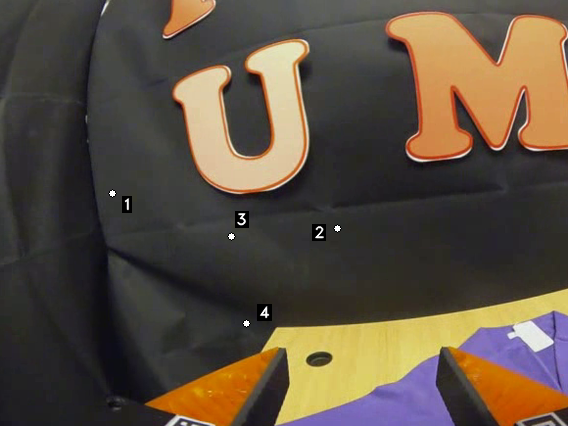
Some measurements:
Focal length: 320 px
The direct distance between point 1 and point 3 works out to 37.9 cm.
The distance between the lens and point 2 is 62.3 cm.
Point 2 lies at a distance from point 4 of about 41.0 cm.
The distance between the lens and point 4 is 79.7 cm.
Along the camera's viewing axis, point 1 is 76.0 cm out.
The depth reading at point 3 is 69.8 cm.
